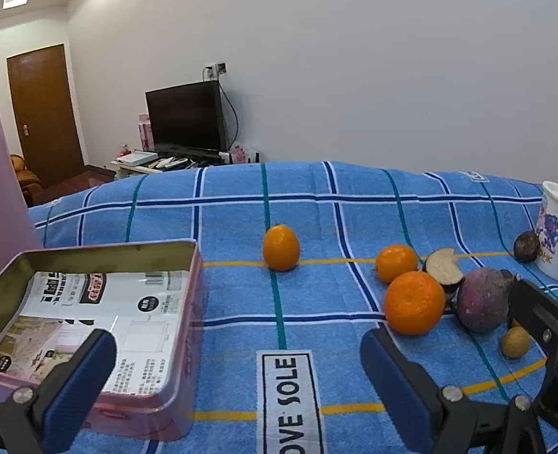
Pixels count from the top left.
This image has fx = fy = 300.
> Estimate the camera's range to the surface at <0, 286>. A rough figure will do. Answer in a sentence.
The surface at <0, 286> sits about 7 in away.
> What's the z-distance of the surface at <58, 161> from the camera? A rough figure will do. Tell me briefly.
Roughly 129 in from the viewpoint.
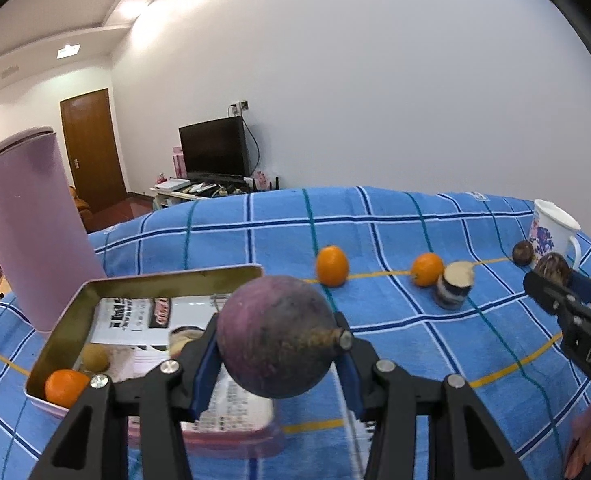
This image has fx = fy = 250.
> Estimate the camera's range to the surface at <308, 384>. A rough figure will do. Answer in a sentence.
The surface at <308, 384> sits about 3 in away.
> What's the z-distance of the surface at <293, 248> from the camera? A rough figure will do. Tell me briefly.
Roughly 12 in from the viewpoint.
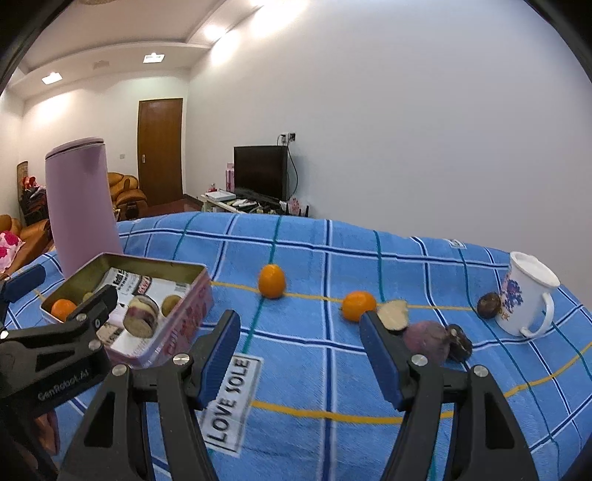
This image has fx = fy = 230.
> Estimate the camera's range to the surface at <241, 196>. A rough figure will do. Answer in a sentence.
The surface at <241, 196> sits about 85 in away.
> What's the z-distance of the surface at <383, 93> from the camera? A rough figure will do. Tell me briefly.
Roughly 42 in from the viewpoint.
